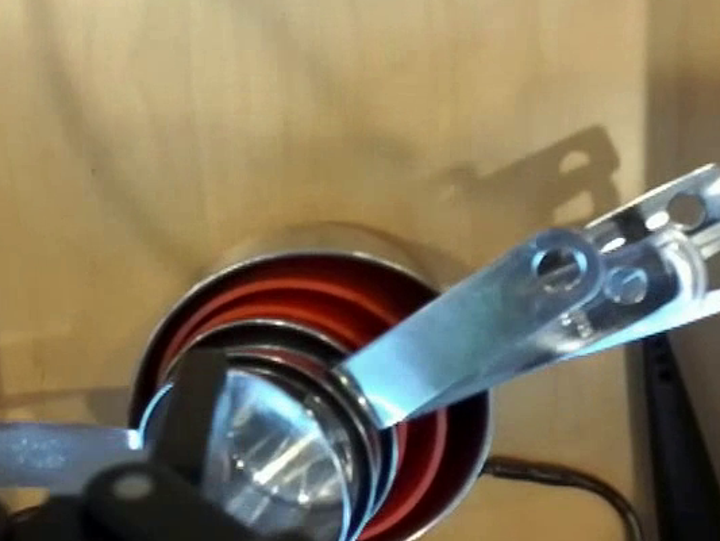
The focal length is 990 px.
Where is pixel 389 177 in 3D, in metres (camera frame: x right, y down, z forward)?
(0.008, -0.026, 0.277)

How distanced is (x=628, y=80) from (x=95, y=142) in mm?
147

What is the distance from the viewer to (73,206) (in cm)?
27.6

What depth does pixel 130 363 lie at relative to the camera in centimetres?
28.7

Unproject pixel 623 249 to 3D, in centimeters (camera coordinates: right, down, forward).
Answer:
(5.2, -0.4, 19.8)

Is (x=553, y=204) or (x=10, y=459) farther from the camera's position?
(x=553, y=204)

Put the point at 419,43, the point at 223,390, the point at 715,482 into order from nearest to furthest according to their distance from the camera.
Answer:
1. the point at 223,390
2. the point at 419,43
3. the point at 715,482

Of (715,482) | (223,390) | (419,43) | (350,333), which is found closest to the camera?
(223,390)

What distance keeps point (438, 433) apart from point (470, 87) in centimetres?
9.5

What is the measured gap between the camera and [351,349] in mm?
225

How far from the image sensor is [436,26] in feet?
0.878

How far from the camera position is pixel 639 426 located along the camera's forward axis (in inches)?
11.63

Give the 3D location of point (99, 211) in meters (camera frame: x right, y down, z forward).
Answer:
(-0.074, -0.017, 0.276)

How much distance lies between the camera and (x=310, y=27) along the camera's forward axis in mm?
267

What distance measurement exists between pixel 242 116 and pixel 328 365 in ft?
0.282

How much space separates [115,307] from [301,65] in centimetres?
8.7

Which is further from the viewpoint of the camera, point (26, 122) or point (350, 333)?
point (26, 122)

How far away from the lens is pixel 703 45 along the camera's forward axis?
0.889 feet

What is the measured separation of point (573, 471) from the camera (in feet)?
0.975

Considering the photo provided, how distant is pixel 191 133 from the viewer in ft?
0.893

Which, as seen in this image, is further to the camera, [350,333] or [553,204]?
[553,204]

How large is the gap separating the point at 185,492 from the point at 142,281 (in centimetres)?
17.5

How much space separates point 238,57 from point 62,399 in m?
0.113
